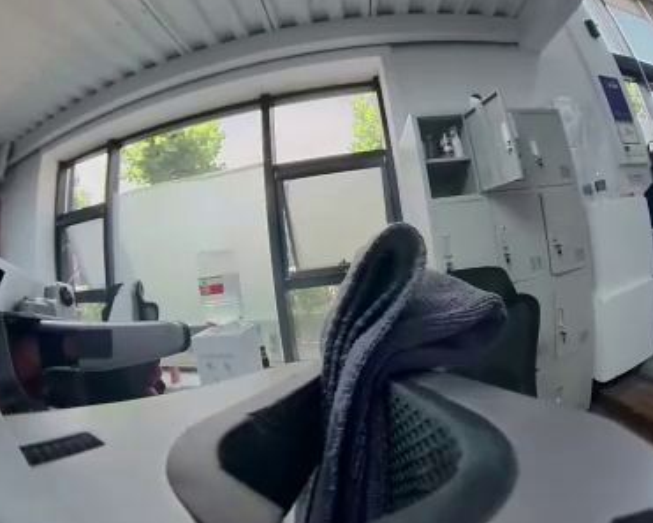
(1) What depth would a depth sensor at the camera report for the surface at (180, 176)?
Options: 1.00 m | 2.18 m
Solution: 2.18 m
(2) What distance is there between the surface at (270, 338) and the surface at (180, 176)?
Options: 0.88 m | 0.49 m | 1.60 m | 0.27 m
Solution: 1.60 m
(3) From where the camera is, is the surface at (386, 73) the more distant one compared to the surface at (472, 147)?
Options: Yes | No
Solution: Yes
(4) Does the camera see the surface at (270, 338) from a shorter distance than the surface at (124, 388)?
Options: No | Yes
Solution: No
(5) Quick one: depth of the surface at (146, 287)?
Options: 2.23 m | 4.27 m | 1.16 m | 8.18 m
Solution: 2.23 m
